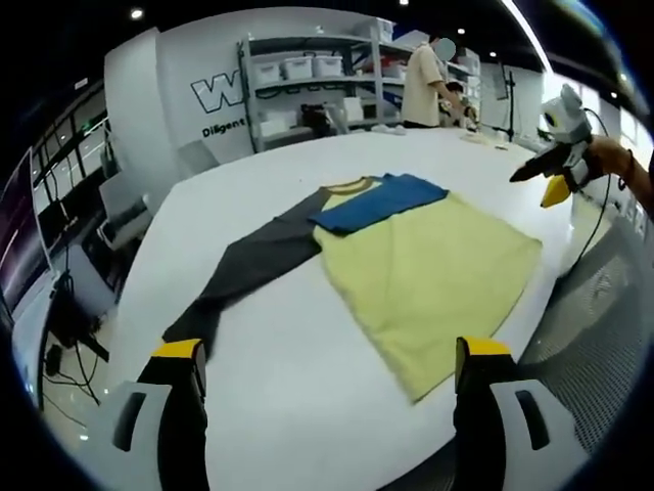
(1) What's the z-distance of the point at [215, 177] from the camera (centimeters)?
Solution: ~76.0cm.
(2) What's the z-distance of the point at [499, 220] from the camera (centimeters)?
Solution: ~33.9cm.
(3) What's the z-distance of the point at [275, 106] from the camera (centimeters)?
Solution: ~224.4cm.
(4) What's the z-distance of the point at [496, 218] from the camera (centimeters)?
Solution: ~34.4cm.
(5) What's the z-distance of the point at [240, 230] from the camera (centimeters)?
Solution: ~39.2cm.
